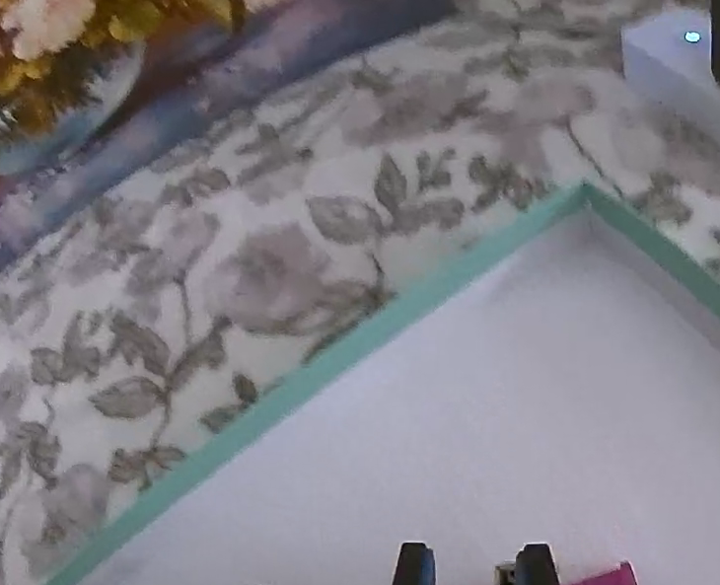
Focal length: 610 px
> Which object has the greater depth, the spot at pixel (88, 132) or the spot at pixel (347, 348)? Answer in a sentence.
Seen from the camera, of the spot at pixel (88, 132) and the spot at pixel (347, 348) the further one is the spot at pixel (88, 132).
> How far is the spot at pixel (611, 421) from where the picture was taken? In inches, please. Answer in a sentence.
In this image, the depth of the spot at pixel (611, 421) is roughly 7.3 in.
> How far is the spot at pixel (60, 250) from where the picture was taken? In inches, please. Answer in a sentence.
From where the picture was taken, the spot at pixel (60, 250) is about 16.8 in away.
